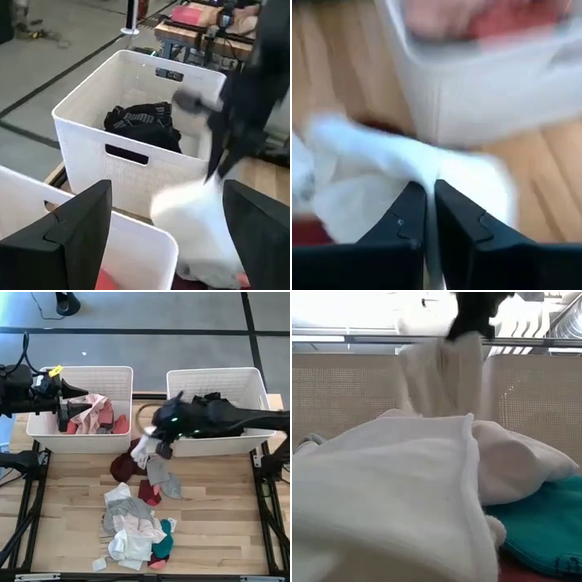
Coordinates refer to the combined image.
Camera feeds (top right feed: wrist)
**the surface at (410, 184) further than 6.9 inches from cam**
Nope

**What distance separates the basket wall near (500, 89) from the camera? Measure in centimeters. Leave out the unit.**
21.4

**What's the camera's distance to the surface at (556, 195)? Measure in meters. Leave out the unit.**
0.356

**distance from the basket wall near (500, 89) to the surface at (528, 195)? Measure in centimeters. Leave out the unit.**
19.1

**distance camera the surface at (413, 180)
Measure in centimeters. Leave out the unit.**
10.6

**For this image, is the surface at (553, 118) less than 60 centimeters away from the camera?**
Yep

